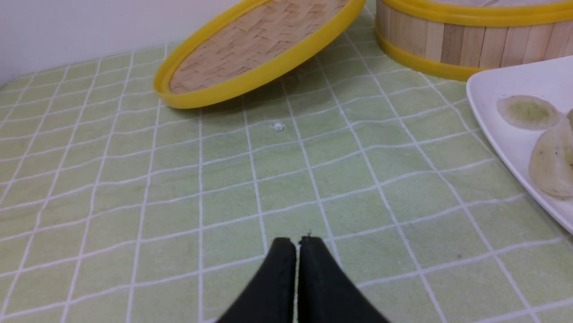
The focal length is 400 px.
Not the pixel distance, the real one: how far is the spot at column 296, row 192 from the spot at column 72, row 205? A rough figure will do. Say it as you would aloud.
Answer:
Twenty centimetres
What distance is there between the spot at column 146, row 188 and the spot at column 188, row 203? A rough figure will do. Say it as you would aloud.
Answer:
Five centimetres
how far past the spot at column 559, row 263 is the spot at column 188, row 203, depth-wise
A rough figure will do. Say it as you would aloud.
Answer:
Nine centimetres
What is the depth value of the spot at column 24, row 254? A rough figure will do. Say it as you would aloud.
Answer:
Thirty-two centimetres
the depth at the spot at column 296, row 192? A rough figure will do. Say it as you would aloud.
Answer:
Thirty-two centimetres
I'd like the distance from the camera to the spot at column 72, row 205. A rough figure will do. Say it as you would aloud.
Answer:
Thirty-six centimetres
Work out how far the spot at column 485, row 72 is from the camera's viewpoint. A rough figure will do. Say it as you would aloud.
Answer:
Thirty-six centimetres
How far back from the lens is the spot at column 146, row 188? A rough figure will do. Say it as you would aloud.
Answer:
Thirty-six centimetres
